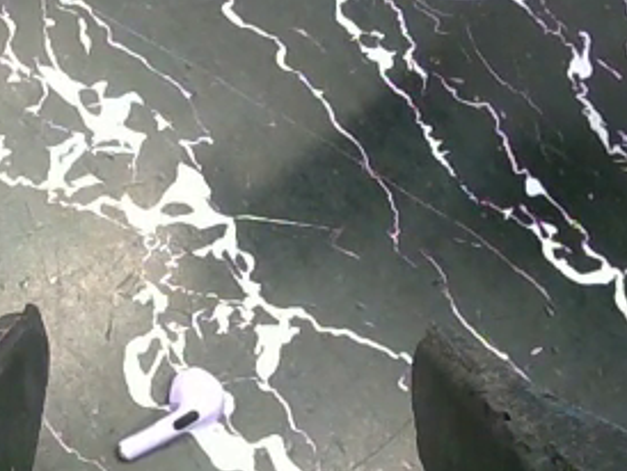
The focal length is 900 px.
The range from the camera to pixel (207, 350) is 26.1 centimeters.
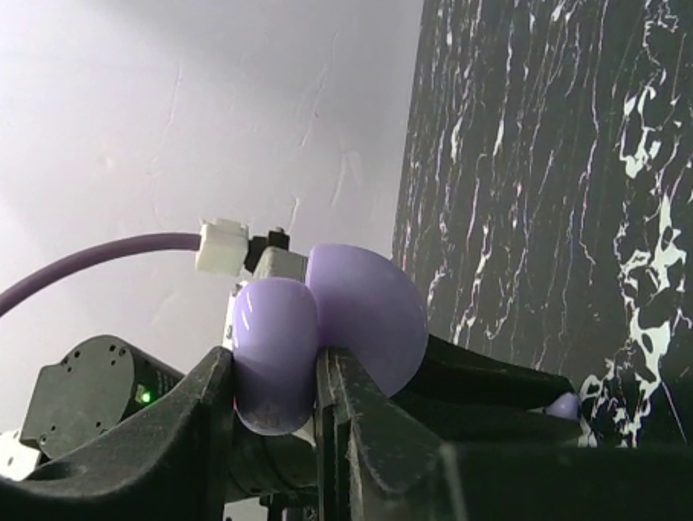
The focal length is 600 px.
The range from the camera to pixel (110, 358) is 24.5 centimeters.
